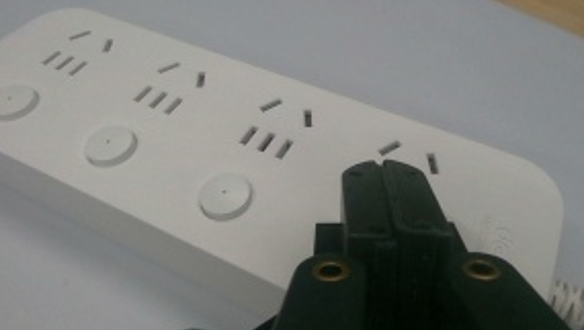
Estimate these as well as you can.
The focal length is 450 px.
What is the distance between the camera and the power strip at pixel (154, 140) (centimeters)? around 14 cm
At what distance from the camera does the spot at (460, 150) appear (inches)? around 5 in
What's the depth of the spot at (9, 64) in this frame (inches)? around 6 in
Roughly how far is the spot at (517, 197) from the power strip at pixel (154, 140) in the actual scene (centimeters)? around 11 cm
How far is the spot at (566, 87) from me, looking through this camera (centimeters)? around 18 cm
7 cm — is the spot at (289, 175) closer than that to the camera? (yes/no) no
